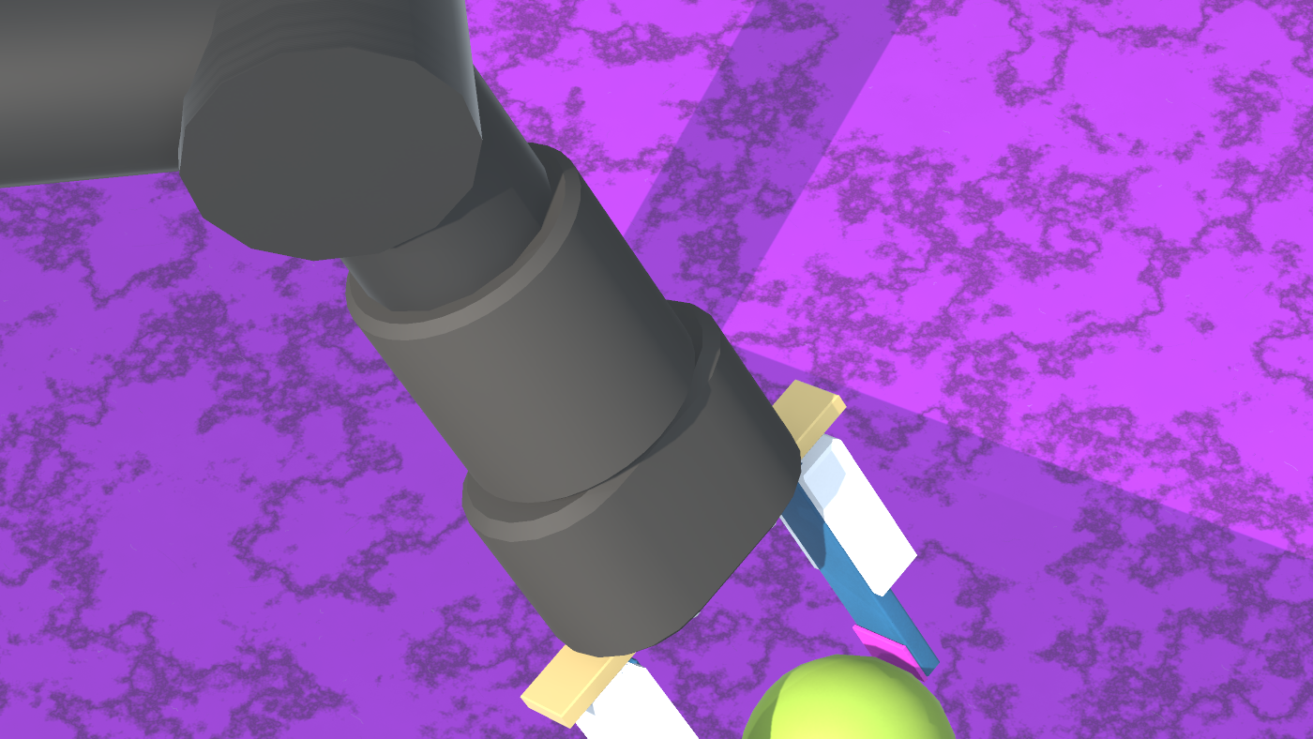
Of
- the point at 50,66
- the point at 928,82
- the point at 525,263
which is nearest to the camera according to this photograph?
the point at 50,66

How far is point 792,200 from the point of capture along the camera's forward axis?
256.4 centimetres

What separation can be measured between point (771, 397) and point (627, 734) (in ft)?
4.578

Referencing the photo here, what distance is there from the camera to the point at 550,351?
98.4 cm

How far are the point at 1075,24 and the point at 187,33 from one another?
5.907 ft

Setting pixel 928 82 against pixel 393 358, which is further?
pixel 928 82

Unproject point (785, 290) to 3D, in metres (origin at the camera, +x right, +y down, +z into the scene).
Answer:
(0.086, -0.053, 2.511)

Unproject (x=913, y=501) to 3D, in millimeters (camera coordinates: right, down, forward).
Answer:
(162, 83, 2391)

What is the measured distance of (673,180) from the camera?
2580 mm

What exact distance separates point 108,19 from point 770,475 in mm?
242

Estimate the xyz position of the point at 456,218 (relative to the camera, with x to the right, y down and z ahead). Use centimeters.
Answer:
(-5.1, -3.8, 96.3)

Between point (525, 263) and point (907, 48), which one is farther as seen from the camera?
point (907, 48)

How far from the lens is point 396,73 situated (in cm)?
91.1

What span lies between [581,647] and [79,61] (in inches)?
9.39

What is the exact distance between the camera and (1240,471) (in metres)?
2.398

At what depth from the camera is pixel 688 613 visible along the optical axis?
1046 mm

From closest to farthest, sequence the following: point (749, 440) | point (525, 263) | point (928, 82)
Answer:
point (525, 263) → point (749, 440) → point (928, 82)

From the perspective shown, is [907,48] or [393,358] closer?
[393,358]

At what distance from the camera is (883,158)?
2.587 metres

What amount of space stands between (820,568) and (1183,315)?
1.393m

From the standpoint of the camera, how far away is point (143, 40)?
917 mm

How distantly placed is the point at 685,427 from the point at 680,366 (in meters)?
0.019

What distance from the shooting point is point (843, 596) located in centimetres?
113.3
